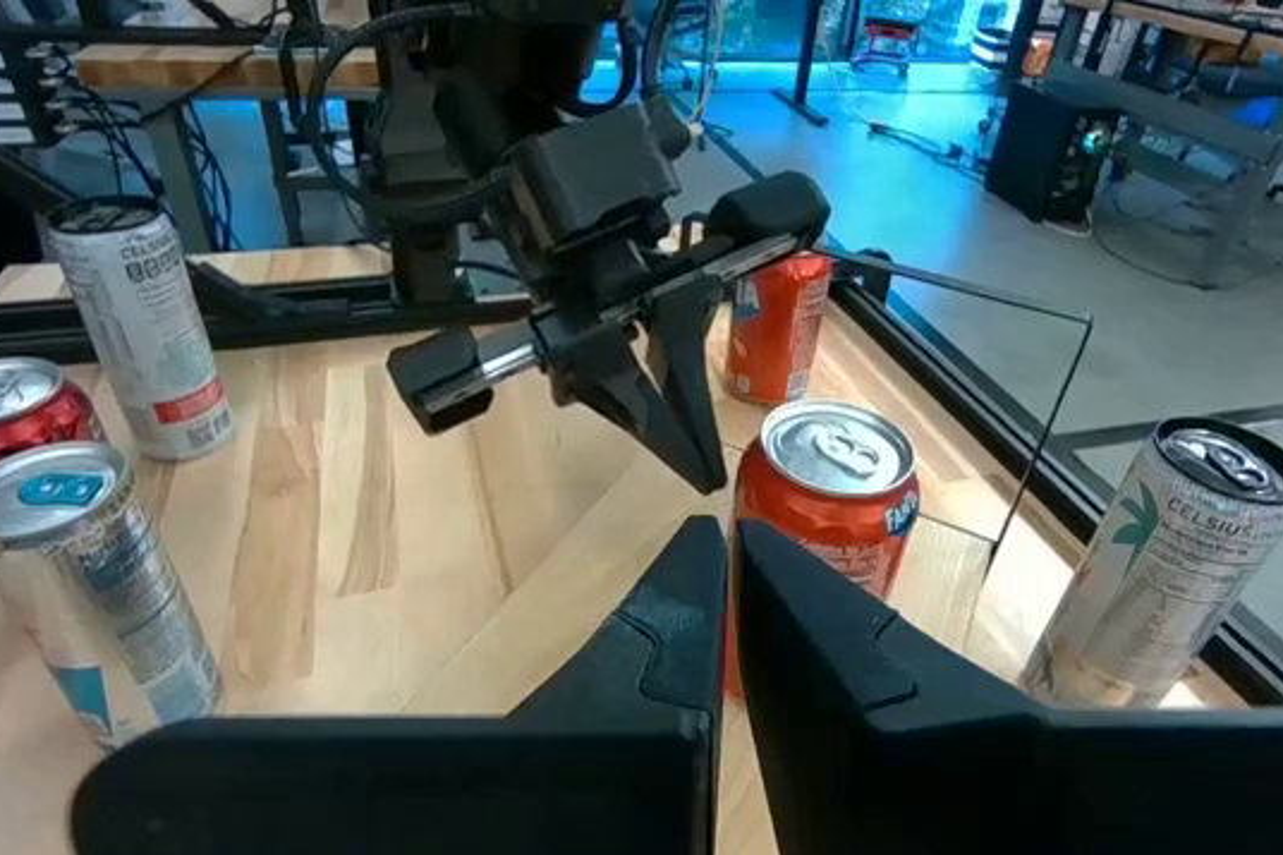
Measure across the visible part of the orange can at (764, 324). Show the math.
Actual size ≈ 6.1 cm
Edges: (732, 319), (817, 333)
Apparent size = √((817 − 732)² + (333 − 319)²) = 86 px
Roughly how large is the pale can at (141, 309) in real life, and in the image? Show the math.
Actual size ≈ 15.9 cm
Edges: (98, 197), (197, 453)
Apparent size = √((197 − 98)² + (453 − 197)²) = 274 px
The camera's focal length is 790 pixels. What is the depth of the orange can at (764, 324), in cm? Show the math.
Distance from the camera = focal length × actual size / apparent size = 790 × 6.1 / 86 = 56.0 cm
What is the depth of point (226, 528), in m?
0.454
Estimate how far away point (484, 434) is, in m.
0.543
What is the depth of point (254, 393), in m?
0.563
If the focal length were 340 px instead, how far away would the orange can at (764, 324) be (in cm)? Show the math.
Distance from the camera = focal length × actual size / apparent size = 340 × 6.1 / 86 = 24.1 cm
